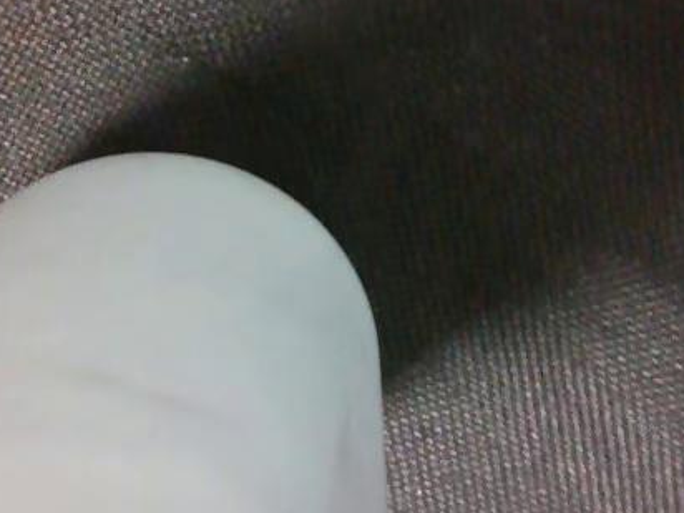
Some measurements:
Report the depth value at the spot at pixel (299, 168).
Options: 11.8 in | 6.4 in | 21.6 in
6.4 in
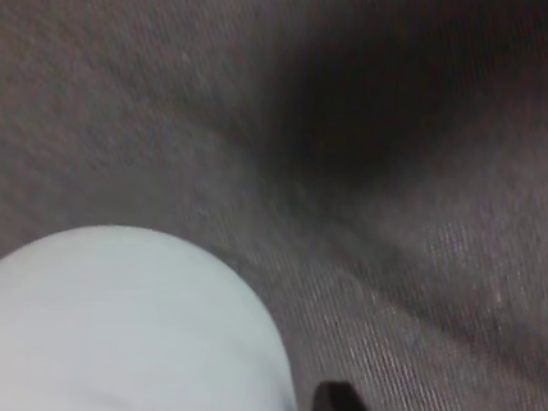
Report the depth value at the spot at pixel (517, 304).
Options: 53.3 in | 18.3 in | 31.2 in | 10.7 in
10.7 in
